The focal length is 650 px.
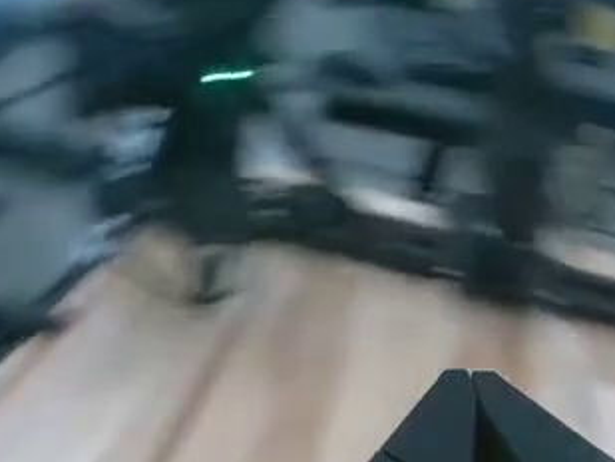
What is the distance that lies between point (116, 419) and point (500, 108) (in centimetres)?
40.5

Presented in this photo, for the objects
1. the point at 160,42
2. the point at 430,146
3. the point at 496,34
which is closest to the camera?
the point at 160,42

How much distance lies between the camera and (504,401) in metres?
0.087

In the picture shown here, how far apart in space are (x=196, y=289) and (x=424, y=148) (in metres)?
0.527

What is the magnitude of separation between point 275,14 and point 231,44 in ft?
0.122

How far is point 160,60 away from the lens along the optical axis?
18.73 inches

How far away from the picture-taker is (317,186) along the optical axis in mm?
754

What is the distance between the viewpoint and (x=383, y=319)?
59.0cm

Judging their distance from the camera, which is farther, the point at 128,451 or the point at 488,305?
the point at 488,305

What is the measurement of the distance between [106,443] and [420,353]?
263mm

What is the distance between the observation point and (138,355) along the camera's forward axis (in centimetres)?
50.6

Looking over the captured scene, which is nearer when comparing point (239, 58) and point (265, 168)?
point (239, 58)

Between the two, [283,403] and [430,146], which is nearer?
[283,403]

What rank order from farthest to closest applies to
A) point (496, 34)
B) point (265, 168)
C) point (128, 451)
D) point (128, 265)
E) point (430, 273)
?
point (265, 168)
point (430, 273)
point (128, 265)
point (496, 34)
point (128, 451)

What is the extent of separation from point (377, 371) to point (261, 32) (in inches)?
10.77

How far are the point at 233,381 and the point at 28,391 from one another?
5.36 inches

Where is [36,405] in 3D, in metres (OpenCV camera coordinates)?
(-0.177, 0.116, 0.450)

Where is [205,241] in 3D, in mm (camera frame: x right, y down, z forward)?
(-76, 9, 521)

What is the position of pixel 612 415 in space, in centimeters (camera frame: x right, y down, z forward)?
(26.4, 15.9, 51.9)

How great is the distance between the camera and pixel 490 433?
79mm

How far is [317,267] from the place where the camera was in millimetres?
652

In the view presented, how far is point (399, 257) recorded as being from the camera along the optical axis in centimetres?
67.0

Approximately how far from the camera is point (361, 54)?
1005mm
